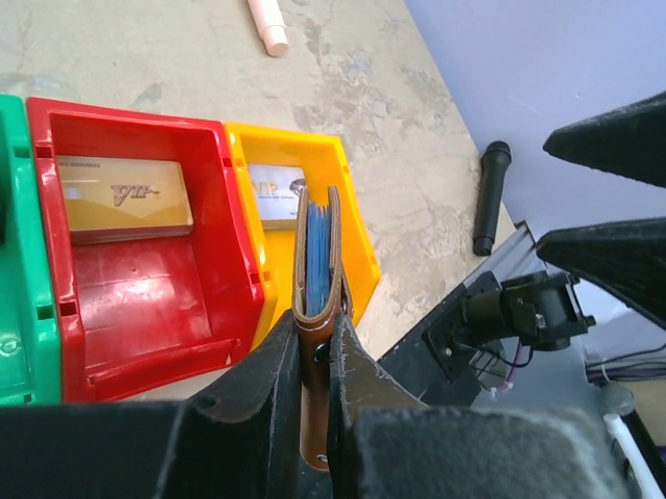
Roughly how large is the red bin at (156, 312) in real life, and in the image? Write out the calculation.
True size ≈ 17.7 cm
Edges: (133, 112), (167, 381)
Apparent size = √((167 − 133)² + (381 − 112)²) = 271 px
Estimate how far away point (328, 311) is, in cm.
11.3
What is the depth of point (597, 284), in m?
0.159
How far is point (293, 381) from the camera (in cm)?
10.6
